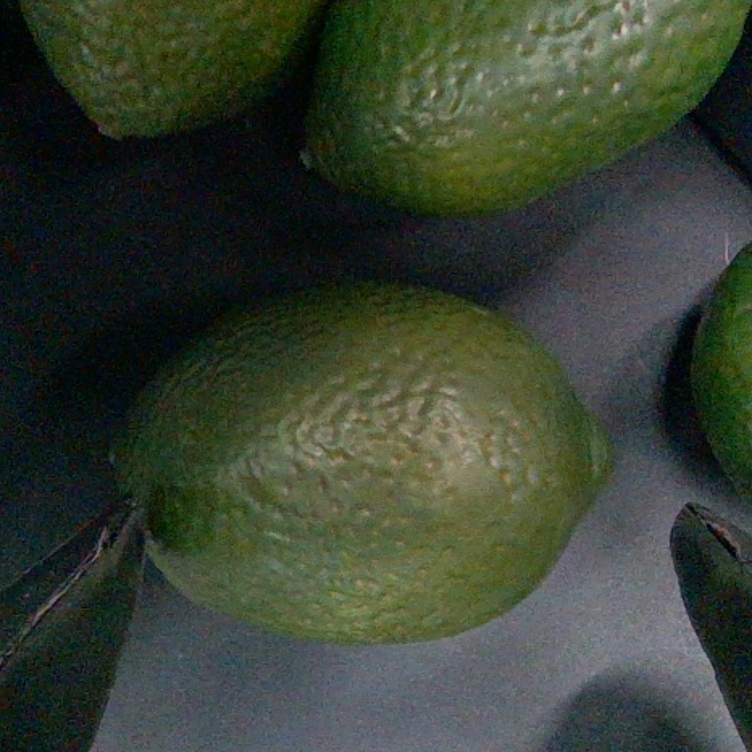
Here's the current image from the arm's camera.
need width of the chosen avocado
0.059 metres

how long is the chosen avocado actually, not in the image
0.089 metres

Checking: how far is the chosen avocado from my camera right now?
0.092 metres

